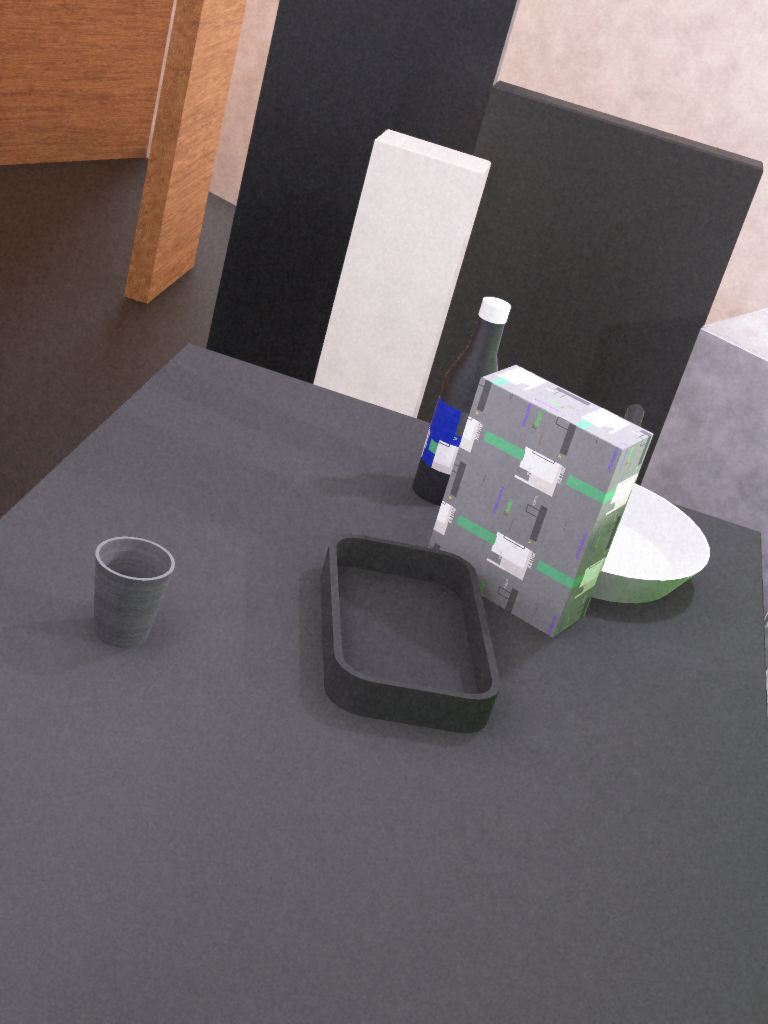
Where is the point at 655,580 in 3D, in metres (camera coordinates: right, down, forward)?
(0.275, 0.069, 1.464)

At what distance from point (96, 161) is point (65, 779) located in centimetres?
424.3

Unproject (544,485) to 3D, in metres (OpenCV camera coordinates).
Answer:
(0.151, -0.025, 1.362)

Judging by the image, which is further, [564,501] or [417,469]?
[417,469]

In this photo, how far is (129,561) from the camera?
48.36 inches

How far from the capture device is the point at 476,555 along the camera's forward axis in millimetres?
1427

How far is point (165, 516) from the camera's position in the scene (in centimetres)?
141.7

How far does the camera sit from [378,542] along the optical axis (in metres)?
1.405

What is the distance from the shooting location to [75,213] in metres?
4.481

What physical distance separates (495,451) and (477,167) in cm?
135.4

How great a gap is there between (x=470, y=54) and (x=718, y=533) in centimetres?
158.3

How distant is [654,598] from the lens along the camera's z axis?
1.512 meters

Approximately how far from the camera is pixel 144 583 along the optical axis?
1.173 m

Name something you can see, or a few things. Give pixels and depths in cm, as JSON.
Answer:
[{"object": "cup", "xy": [127, 596], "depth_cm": 117.8}, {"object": "tray", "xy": [406, 635], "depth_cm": 133.4}]

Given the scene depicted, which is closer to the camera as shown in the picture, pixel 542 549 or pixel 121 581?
pixel 121 581

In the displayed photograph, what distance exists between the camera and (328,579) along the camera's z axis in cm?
133.4

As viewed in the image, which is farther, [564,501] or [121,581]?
[564,501]

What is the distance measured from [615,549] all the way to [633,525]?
67 mm
